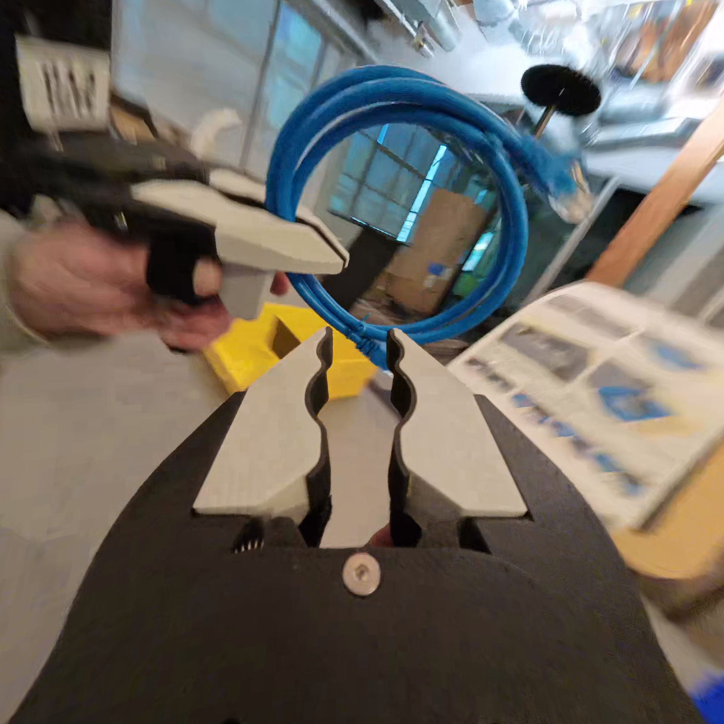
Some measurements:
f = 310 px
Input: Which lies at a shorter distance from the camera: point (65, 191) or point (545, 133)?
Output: Point (65, 191) is nearer the lens.
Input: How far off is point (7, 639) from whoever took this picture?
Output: Point (7, 639) sits about 0.205 meters away.
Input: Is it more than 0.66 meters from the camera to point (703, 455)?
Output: No.
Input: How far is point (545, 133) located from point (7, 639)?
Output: I'd say 4.325 meters.
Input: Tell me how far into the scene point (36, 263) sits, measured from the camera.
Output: Roughly 0.161 meters.
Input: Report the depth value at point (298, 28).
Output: Close to 4.023 meters.
